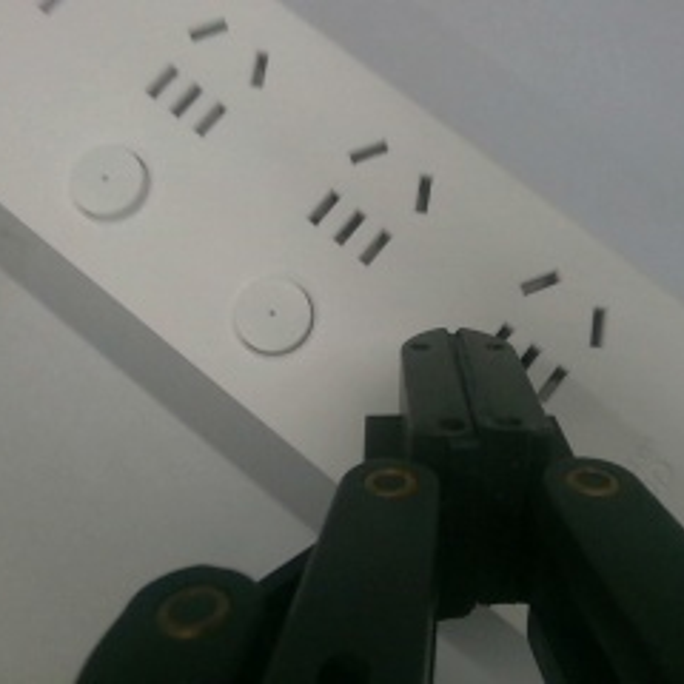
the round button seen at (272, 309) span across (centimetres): 1.4
